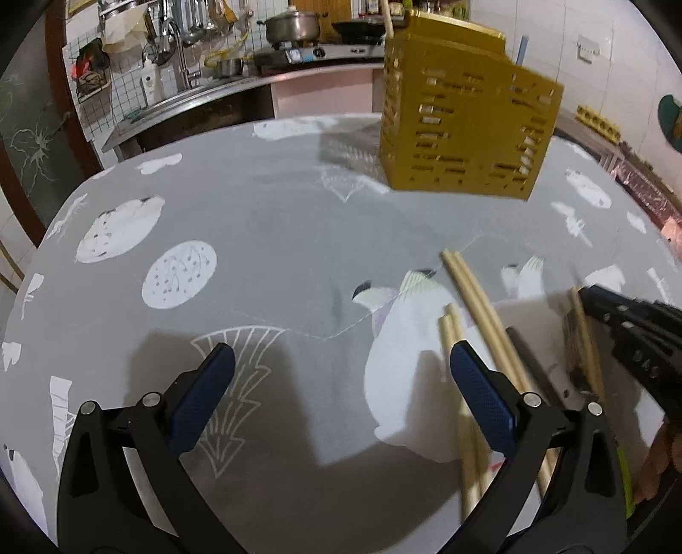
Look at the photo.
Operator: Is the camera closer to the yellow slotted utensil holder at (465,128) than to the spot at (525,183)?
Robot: yes
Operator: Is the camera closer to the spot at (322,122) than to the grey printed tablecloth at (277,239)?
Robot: no
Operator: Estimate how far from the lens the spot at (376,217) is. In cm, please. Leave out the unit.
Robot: 18.7
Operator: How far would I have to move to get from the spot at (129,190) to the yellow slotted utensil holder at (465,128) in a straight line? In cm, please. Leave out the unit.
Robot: 36.1
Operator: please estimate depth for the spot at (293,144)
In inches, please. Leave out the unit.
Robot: 10.4
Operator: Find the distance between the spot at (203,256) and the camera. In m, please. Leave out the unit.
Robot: 0.165
